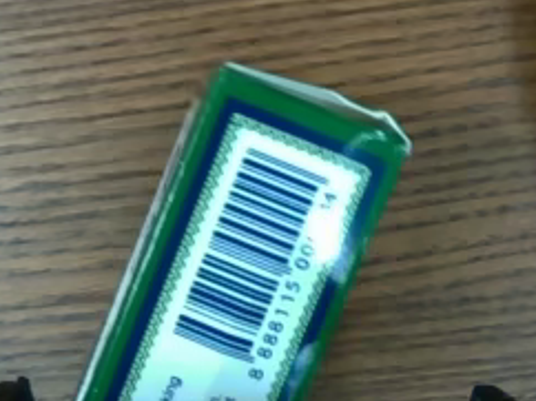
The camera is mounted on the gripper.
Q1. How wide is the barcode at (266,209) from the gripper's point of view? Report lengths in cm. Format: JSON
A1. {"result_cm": 1.1}

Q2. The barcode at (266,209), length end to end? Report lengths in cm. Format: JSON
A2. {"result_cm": 2.6}

